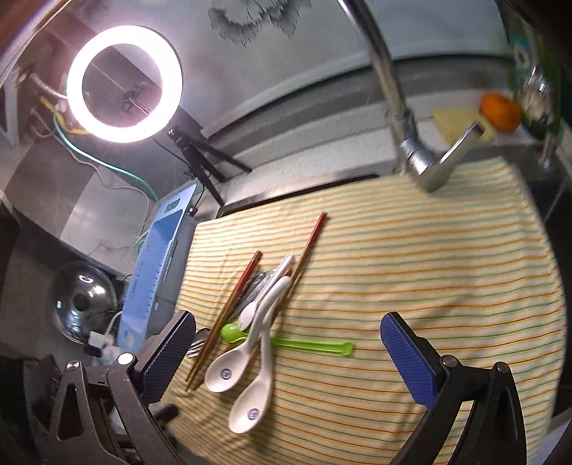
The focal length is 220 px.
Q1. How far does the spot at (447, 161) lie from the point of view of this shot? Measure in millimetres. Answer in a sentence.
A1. Relative to the camera, the spot at (447, 161) sits at a depth of 166mm.

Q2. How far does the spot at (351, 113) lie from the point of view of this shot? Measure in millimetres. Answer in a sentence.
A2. Relative to the camera, the spot at (351, 113) sits at a depth of 330mm.

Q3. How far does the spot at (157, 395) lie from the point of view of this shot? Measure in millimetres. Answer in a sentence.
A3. Relative to the camera, the spot at (157, 395) sits at a depth of 63mm.

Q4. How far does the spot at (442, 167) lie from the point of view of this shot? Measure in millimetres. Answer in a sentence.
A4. Relative to the camera, the spot at (442, 167) sits at a depth of 173mm.

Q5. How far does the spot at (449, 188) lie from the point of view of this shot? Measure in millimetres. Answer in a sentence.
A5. Relative to the camera, the spot at (449, 188) sits at a depth of 187mm.

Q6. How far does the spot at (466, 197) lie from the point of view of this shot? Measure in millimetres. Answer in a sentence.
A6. Relative to the camera, the spot at (466, 197) sits at a depth of 172mm.

